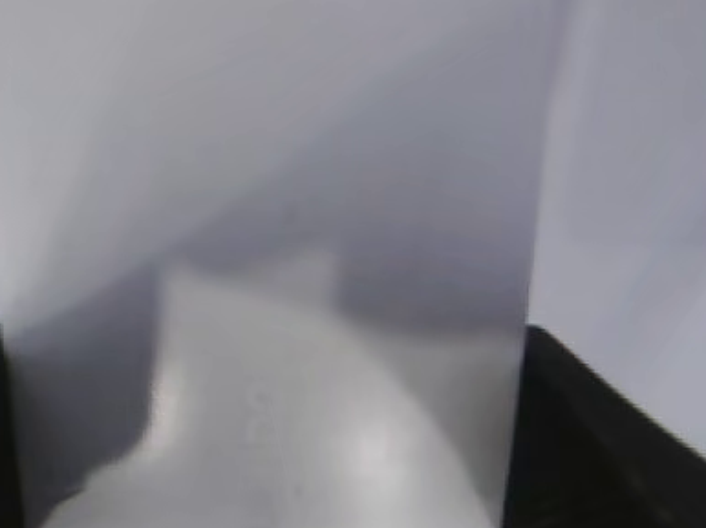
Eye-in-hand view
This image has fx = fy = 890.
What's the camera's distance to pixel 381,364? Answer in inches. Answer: 4.1 inches.
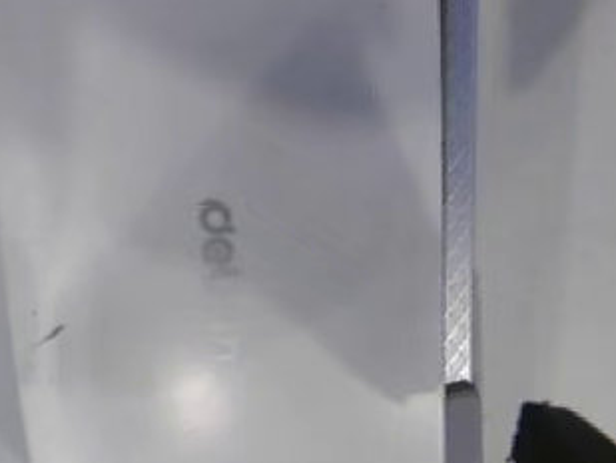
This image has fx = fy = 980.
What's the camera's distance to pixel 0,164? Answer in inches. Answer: 5.4 inches.
